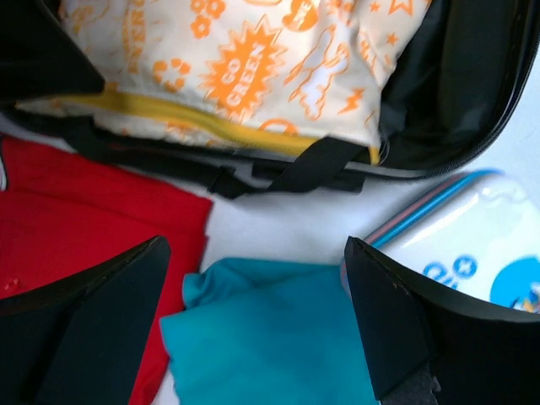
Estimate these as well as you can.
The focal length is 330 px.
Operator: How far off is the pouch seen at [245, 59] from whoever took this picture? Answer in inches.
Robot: approximately 9.4 inches
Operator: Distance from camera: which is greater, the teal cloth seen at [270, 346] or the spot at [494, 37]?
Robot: the teal cloth seen at [270, 346]
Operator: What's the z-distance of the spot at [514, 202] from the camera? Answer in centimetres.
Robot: approximately 22.1 centimetres
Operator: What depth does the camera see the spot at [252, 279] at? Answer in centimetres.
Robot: approximately 31.9 centimetres
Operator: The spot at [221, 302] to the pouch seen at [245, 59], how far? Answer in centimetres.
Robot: approximately 21.0 centimetres
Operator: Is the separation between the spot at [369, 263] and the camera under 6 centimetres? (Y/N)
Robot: N
